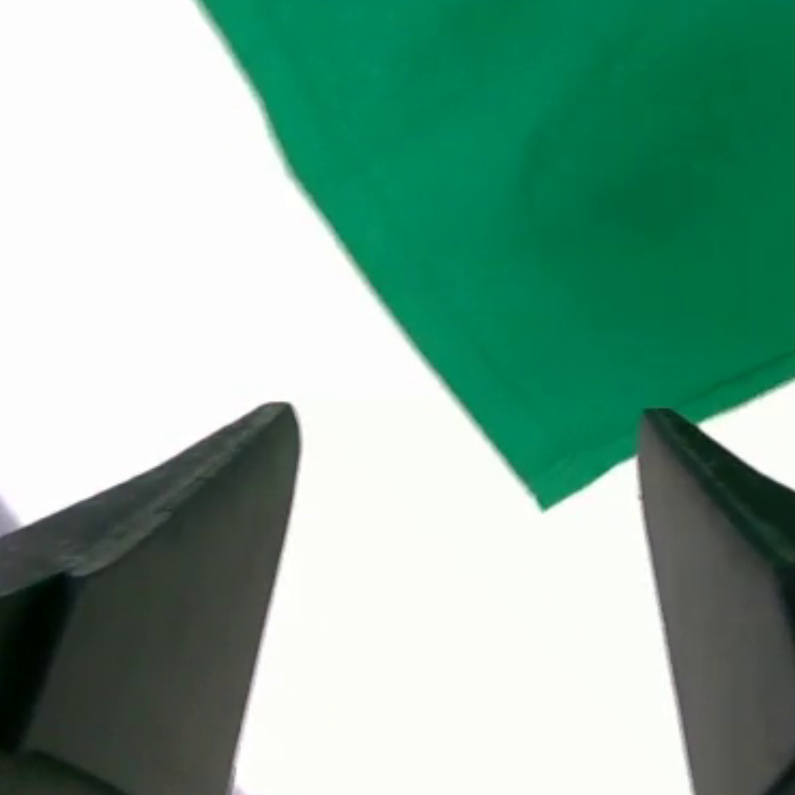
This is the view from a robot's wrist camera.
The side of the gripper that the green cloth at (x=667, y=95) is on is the right.
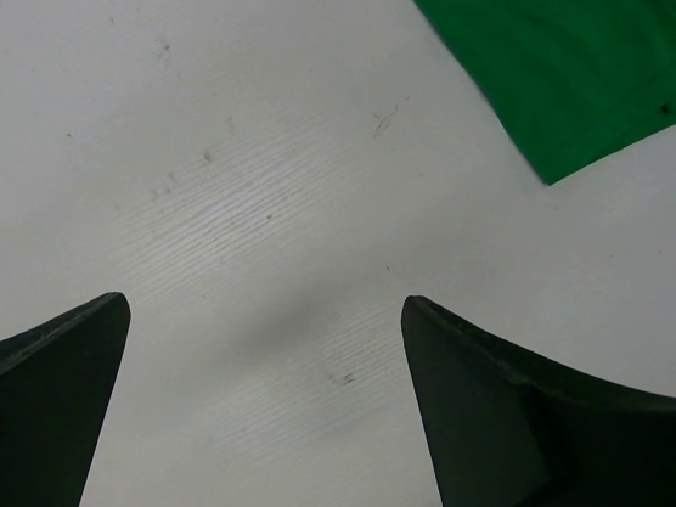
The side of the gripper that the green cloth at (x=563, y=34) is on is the right.
